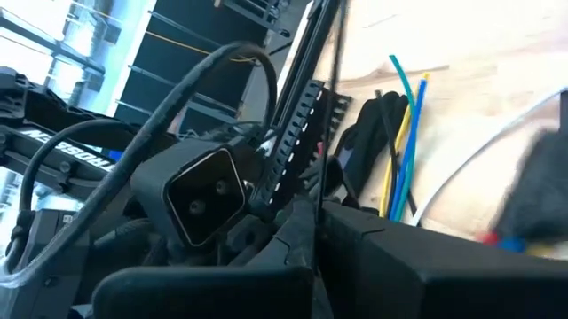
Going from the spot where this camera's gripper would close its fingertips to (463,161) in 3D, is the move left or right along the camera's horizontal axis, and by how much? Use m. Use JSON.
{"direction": "right", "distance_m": 0.127}

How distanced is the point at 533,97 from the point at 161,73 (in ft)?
12.977

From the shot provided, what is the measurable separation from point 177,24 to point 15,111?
3837mm

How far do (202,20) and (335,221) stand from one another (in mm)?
4110

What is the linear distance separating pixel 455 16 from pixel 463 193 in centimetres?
17.7

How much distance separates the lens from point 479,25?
245 mm

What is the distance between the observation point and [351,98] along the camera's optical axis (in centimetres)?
38.9

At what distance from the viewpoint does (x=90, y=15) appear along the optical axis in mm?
3543

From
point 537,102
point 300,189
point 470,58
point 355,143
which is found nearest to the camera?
point 537,102

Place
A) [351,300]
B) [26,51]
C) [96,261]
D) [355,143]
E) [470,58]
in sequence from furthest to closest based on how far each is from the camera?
[26,51]
[355,143]
[470,58]
[96,261]
[351,300]

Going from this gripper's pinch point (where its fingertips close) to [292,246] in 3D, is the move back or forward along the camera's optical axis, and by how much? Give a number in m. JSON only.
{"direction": "back", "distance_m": 0.040}

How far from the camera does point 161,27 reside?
11.641 ft

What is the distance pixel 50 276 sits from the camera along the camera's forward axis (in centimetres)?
15.1

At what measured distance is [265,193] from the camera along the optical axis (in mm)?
419

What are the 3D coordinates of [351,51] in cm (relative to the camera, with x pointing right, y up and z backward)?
(10.0, 16.4, -43.4)

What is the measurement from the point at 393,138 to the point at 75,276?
27.2cm

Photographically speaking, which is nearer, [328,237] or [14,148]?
[328,237]

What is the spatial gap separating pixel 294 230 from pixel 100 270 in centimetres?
15.1

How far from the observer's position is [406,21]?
337mm

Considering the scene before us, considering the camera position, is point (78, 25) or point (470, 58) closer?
point (470, 58)

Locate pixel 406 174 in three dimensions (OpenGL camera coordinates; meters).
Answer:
(0.110, -0.013, -0.259)

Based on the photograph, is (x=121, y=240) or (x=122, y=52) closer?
(x=121, y=240)

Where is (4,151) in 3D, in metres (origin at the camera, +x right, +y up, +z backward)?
(-0.253, 0.008, -0.257)

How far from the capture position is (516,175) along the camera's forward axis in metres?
0.185

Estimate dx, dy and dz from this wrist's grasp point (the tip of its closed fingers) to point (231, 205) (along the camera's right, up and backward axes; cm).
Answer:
(-4.1, -0.7, -5.7)

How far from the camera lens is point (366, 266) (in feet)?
0.198

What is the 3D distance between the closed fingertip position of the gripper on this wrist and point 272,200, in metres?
0.307
